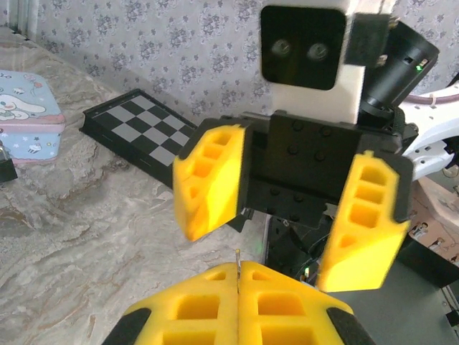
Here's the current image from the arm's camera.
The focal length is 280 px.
1. With respect to the padlock at <6, 167>, does a rightward slide of the gripper in the camera image move it away from it or toward it?
Away from it
2. If air were blown at the padlock at <6, 167> from the photo's middle outward, which way would the padlock at <6, 167> be pushed, right or left?
Left
